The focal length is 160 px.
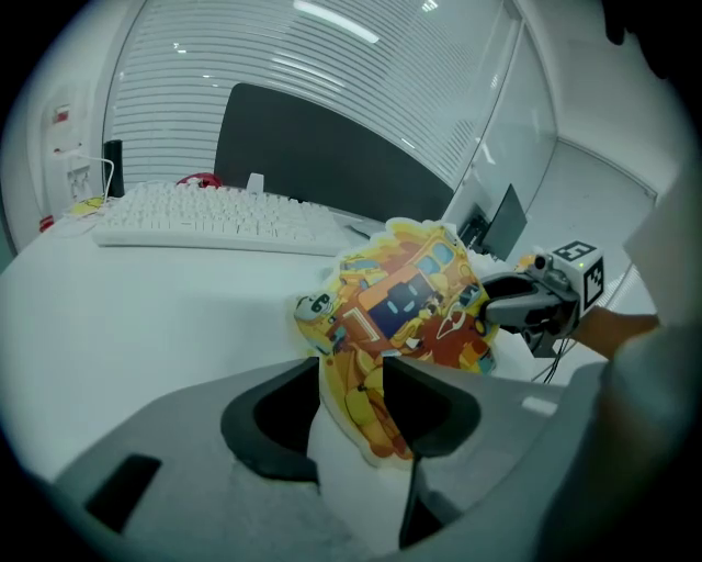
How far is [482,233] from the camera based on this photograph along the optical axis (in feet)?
1.85

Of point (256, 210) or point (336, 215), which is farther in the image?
point (336, 215)

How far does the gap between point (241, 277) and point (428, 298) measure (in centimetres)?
19.0

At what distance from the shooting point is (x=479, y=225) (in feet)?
1.82

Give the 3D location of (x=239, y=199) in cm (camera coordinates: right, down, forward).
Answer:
(-17.2, -12.3, 21.7)

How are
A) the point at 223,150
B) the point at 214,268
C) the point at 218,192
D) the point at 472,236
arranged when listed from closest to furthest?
the point at 214,268
the point at 218,192
the point at 223,150
the point at 472,236

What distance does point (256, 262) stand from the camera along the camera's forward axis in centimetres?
17.9

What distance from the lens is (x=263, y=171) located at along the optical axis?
1.101ft

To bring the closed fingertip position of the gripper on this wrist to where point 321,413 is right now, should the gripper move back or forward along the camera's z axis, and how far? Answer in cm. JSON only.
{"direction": "back", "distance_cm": 2.2}

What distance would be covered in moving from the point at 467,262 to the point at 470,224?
0.59m

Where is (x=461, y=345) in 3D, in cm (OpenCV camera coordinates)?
(12.1, 7.4, 15.4)

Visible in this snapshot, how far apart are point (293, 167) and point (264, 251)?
0.950ft

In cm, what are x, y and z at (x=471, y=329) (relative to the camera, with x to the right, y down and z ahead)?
(13.7, 5.9, 15.9)

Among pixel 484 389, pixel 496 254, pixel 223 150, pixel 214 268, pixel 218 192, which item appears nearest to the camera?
pixel 484 389

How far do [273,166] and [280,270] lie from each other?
31.9 centimetres

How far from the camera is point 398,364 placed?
3.10 inches

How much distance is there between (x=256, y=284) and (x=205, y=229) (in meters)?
0.10

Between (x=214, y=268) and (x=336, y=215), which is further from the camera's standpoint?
(x=336, y=215)

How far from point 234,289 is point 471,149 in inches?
36.72

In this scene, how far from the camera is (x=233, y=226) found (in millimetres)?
175

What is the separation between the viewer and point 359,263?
14.8cm

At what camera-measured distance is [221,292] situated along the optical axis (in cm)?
12.9

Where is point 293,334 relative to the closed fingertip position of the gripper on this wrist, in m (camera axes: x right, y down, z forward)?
(-0.055, -0.007, 0.019)

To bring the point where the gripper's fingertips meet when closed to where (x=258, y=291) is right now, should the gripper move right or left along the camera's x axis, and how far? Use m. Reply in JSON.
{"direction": "left", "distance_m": 0.097}

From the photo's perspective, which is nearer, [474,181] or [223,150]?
[223,150]

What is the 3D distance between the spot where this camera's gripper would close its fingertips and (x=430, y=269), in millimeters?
112

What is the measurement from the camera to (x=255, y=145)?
0.29 meters
